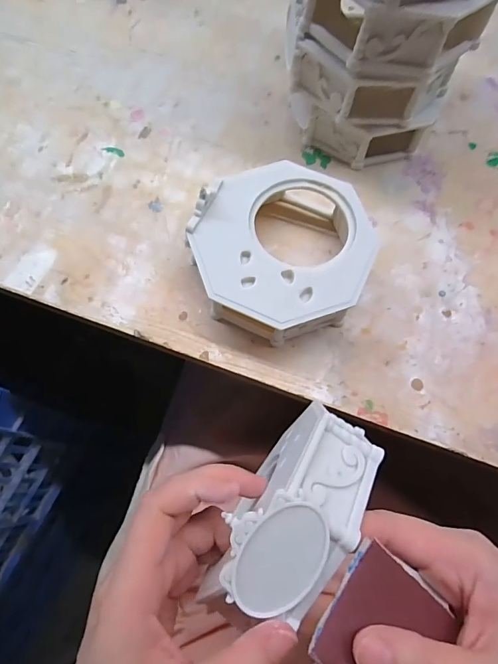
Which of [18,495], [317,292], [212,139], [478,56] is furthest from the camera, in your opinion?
[18,495]

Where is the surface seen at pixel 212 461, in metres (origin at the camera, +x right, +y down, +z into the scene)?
(-0.033, 0.117, 0.351)

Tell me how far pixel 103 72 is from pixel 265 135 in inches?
6.21

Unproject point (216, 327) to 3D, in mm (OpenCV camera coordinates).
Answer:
(-22, -3, 268)

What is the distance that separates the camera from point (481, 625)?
15.2 cm

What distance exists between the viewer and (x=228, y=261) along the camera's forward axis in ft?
0.803

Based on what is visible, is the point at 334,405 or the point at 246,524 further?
the point at 334,405

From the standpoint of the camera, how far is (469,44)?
0.822ft

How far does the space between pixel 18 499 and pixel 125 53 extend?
0.549m

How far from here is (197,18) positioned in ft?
1.227

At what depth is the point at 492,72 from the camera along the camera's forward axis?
0.357m

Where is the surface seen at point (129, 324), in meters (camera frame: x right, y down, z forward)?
(-0.082, -0.005, 0.267)

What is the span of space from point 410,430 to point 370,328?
0.071 meters

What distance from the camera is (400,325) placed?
0.271 m

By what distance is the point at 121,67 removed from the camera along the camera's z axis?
0.347 meters

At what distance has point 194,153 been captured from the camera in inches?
12.57

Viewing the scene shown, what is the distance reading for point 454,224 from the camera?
11.78 inches

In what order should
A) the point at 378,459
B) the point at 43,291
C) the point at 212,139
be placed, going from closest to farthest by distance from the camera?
1. the point at 378,459
2. the point at 43,291
3. the point at 212,139

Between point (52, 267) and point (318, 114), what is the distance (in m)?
0.226

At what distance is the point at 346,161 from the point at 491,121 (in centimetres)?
14.1

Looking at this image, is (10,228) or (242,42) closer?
(10,228)

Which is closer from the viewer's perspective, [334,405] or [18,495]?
[334,405]

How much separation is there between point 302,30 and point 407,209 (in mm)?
142
